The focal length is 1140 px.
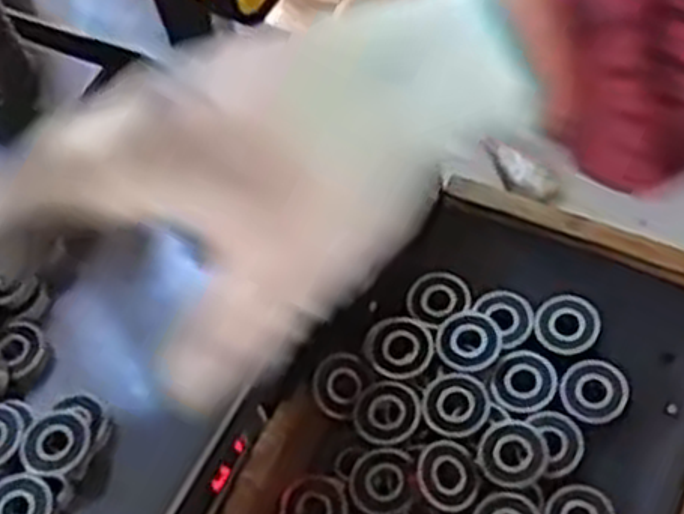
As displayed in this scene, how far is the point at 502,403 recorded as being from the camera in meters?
0.534

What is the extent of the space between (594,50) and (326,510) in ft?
0.910

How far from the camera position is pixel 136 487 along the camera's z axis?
44.6 centimetres

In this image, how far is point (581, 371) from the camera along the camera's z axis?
53.7 centimetres

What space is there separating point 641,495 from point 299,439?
0.157 meters

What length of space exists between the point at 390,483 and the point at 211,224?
0.215 meters

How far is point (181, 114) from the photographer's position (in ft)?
1.095

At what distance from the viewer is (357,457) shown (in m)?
0.533

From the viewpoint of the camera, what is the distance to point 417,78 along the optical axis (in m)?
0.323

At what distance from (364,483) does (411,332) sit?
76 mm

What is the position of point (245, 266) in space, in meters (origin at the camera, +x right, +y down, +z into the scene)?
(-0.028, 0.003, 0.338)

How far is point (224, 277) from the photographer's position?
1.121 ft

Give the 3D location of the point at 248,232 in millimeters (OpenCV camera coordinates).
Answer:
(-26, -7, 331)

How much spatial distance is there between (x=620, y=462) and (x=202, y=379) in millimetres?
246

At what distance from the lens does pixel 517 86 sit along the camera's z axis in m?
0.315

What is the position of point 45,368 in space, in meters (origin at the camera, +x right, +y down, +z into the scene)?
(-0.117, 0.044, 0.473)

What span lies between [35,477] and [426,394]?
0.597 feet

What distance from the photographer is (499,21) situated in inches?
12.55
